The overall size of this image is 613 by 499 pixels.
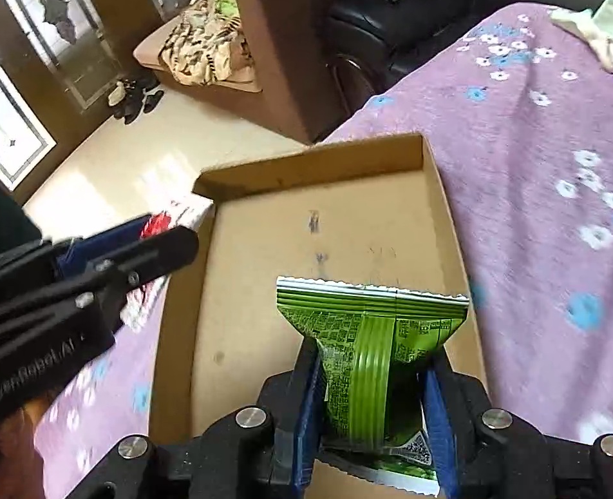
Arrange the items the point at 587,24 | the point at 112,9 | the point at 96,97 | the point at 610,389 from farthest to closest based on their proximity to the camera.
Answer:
the point at 96,97, the point at 112,9, the point at 587,24, the point at 610,389

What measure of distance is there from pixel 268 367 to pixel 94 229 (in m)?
2.008

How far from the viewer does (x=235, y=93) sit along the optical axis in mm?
1711

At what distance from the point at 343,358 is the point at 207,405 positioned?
0.210m

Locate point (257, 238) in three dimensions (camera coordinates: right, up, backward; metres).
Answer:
(-0.042, 0.009, -0.337)

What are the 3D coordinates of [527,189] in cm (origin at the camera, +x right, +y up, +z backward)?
(17.9, 4.9, -28.3)

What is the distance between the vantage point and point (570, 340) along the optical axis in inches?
8.35

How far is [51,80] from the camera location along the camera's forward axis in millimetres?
2226

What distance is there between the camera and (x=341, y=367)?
3.85 inches

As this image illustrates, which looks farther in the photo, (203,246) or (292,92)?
(292,92)

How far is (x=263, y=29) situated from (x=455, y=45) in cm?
90.7

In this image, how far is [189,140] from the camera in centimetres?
202.4

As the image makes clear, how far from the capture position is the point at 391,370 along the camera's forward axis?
97 millimetres

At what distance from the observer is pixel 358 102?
1.380 metres

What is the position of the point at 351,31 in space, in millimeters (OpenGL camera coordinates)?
(123, 701, -1130)

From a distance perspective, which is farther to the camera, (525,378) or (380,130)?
(380,130)

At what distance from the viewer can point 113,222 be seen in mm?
1884

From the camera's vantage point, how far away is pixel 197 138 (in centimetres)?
200.9

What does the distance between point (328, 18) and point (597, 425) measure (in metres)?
1.335

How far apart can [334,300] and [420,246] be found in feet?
0.655

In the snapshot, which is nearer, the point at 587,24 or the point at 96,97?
the point at 587,24

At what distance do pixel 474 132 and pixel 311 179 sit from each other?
0.160m

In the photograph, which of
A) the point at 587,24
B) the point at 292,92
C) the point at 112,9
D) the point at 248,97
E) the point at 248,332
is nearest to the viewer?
the point at 248,332
